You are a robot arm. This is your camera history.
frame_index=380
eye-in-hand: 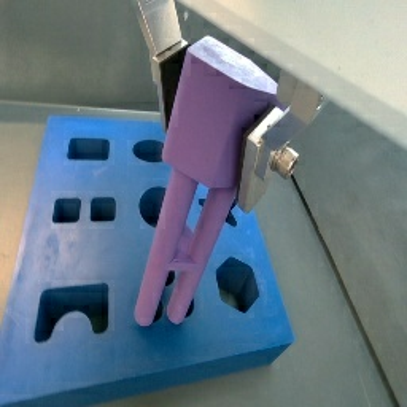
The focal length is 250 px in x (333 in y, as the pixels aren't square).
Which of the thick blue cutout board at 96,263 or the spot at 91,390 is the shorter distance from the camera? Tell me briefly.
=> Pretty sure it's the spot at 91,390.
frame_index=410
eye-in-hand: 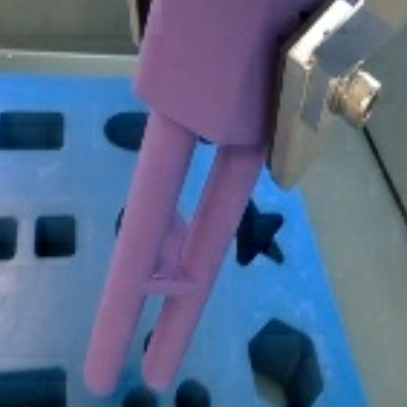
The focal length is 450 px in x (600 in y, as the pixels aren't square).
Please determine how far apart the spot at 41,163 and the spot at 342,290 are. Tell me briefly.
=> 228 millimetres
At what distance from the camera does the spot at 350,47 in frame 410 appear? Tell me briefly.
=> Around 99 millimetres.
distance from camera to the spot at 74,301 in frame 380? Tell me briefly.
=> Looks like 209 millimetres.
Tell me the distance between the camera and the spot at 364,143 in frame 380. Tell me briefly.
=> Depth: 355 millimetres.
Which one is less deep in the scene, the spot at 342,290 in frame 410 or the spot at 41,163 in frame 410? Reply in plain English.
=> The spot at 41,163 in frame 410, by the look of it.
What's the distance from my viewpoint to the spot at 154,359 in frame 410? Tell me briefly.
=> 190 millimetres.
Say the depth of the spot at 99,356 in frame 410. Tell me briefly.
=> It's 177 millimetres away.
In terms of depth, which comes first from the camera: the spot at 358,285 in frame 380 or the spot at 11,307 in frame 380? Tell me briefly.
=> The spot at 11,307 in frame 380 is in front.
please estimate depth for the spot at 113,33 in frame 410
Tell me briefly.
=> 424 millimetres.
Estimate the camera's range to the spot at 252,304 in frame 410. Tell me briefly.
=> About 264 millimetres from the camera.
